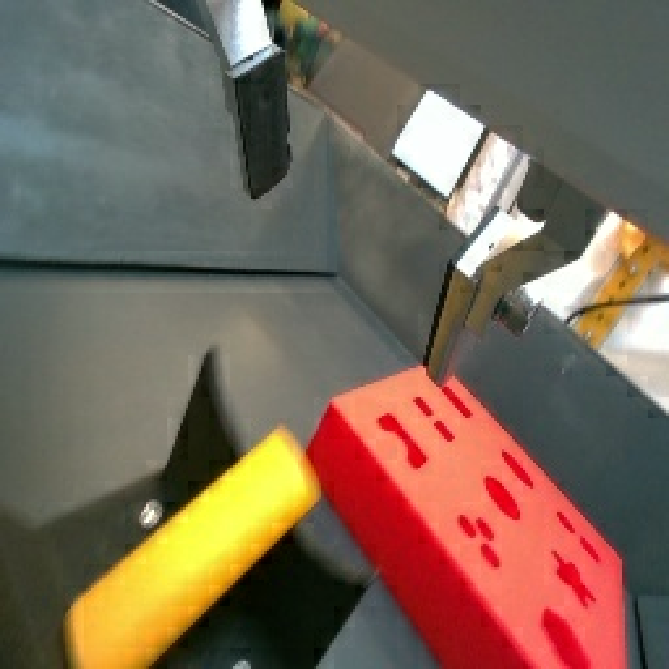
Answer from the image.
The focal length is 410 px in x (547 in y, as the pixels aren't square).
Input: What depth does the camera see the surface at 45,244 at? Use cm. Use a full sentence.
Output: Looking through the camera, the surface at 45,244 is about 30.5 centimetres away.
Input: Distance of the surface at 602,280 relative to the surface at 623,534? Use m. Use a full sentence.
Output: Going straight from the surface at 623,534 to the surface at 602,280 covers 0.248 metres.
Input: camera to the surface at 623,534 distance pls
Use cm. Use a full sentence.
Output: From where the picture was taken, the surface at 623,534 is about 47.6 centimetres away.
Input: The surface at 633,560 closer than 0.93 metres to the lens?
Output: yes
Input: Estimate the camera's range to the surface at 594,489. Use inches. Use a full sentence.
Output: The camera sees the surface at 594,489 at a depth of 19.3 inches.
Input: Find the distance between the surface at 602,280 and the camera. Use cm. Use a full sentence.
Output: The camera is separated from the surface at 602,280 by 55.8 centimetres.
